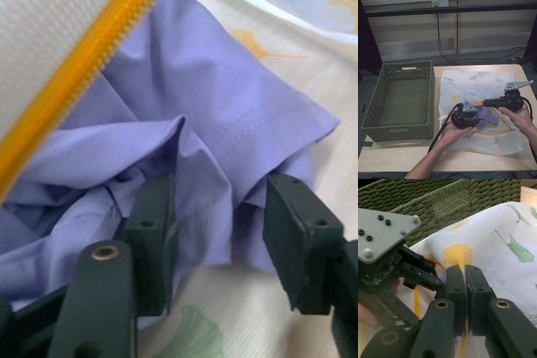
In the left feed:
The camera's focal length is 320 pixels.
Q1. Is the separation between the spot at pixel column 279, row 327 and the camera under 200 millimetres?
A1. yes

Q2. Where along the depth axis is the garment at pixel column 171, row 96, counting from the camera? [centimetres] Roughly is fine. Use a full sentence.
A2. The garment at pixel column 171, row 96 sits 14 centimetres from the camera.

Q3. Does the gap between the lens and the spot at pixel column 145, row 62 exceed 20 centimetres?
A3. no

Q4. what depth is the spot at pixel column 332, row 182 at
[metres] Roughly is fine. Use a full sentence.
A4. In camera coordinates, the spot at pixel column 332, row 182 has a depth of 0.16 metres.

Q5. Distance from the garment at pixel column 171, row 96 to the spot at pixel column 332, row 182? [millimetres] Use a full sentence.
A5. The real-world distance between the spot at pixel column 332, row 182 and the garment at pixel column 171, row 96 is approximately 93 millimetres.

